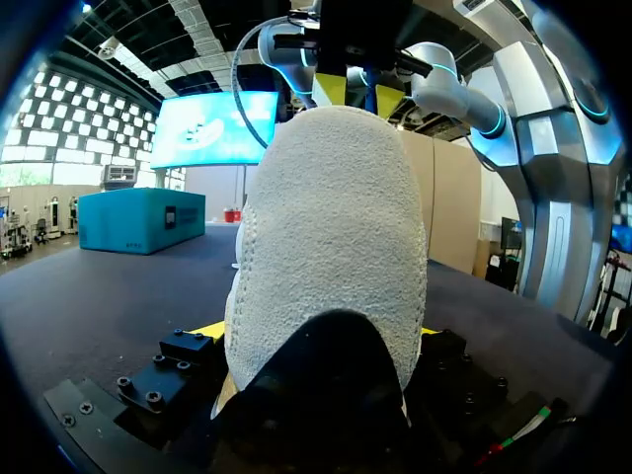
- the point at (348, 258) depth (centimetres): 7
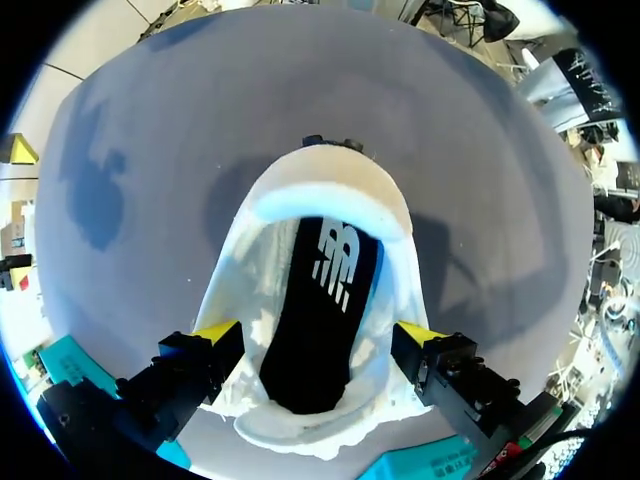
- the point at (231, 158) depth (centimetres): 16
